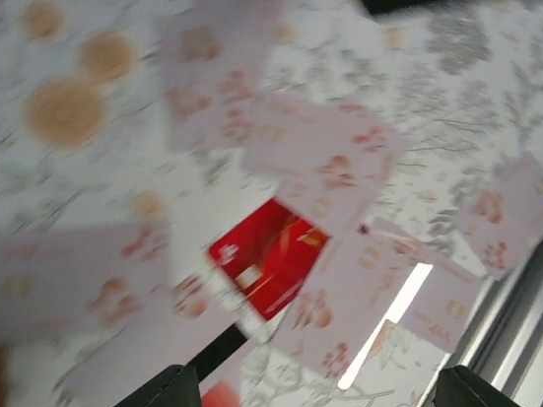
Input: which one's closer to the fingertips, the pale pinkish-white credit card at (514, 211) or the pale VIP card at (76, 280)?
Output: The pale VIP card.
Input: In the frame, is the red card at (265, 253) right or left of the jaws?
Output: Left.
